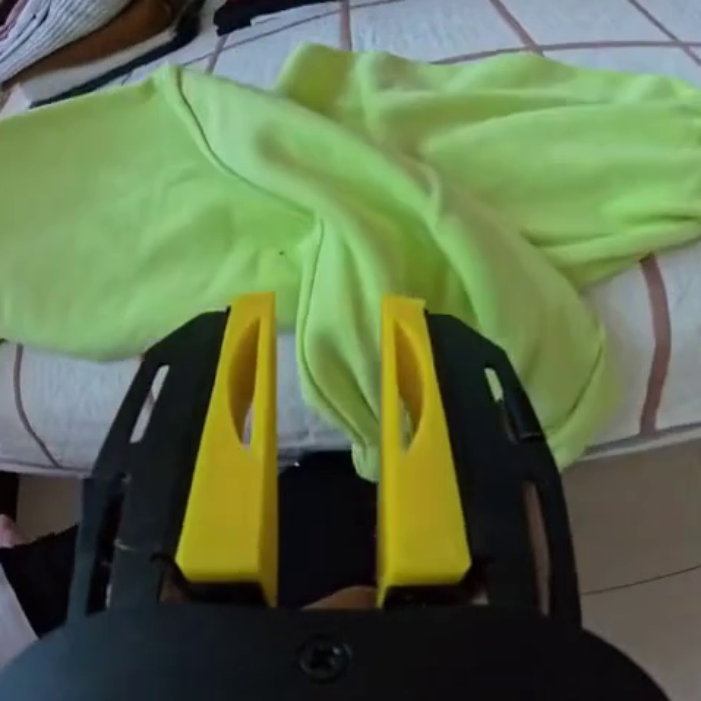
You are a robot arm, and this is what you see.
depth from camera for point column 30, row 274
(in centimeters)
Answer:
25.8 cm.
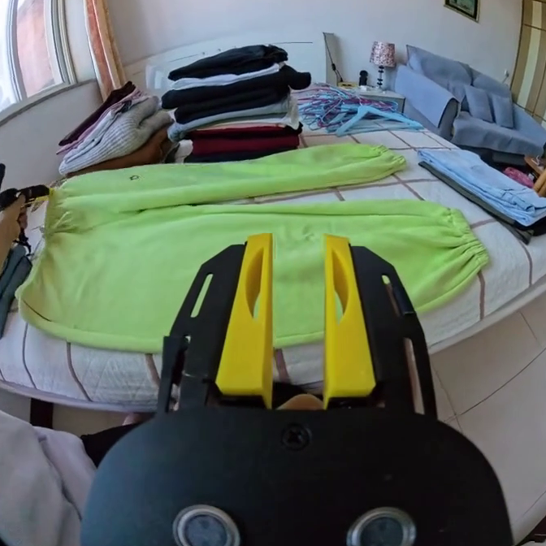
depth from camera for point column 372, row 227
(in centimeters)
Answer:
32.6 cm.
